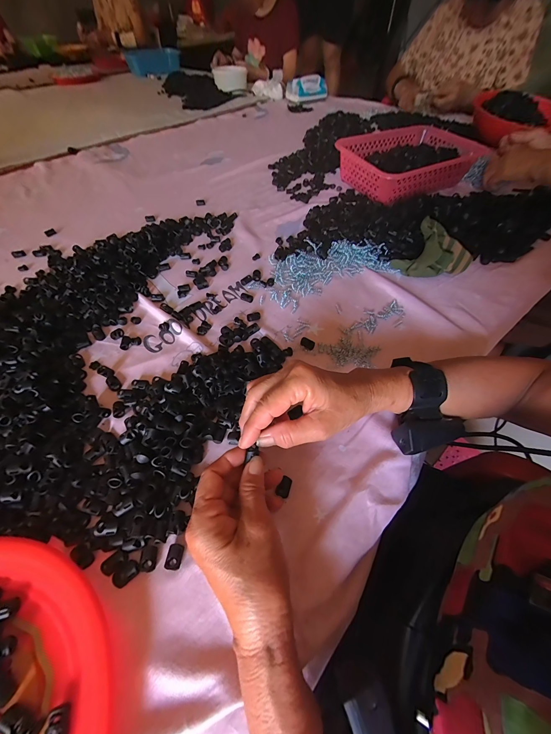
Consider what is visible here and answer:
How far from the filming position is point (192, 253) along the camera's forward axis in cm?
53.2

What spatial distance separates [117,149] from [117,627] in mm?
1076

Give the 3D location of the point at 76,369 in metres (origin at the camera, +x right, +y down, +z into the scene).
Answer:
(-0.267, 0.003, 0.375)

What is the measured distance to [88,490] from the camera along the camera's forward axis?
28.6cm

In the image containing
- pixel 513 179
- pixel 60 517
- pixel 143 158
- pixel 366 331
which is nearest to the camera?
pixel 60 517

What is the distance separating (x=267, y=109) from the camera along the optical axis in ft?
3.460

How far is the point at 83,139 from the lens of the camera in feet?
2.696

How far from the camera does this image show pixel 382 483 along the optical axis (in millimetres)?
291

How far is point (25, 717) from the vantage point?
19.8 centimetres

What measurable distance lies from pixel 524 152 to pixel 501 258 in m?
0.286

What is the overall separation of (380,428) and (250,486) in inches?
6.74

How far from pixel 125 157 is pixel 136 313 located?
66.1 cm

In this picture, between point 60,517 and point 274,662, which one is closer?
point 274,662

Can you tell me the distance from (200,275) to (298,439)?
0.357m

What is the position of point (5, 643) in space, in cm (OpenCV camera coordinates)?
(-21.2, 21.7, 21.8)

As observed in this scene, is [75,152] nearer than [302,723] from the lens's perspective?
No

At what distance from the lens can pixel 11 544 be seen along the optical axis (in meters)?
0.242

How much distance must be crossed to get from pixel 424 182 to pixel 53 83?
1698mm

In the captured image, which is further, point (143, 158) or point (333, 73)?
point (333, 73)

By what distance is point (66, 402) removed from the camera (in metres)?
0.335

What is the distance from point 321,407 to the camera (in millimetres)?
258

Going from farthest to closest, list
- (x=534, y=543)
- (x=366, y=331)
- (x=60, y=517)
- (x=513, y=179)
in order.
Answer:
(x=513, y=179) → (x=366, y=331) → (x=60, y=517) → (x=534, y=543)

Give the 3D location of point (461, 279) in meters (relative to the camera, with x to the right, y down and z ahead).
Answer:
(0.317, -0.149, 0.475)
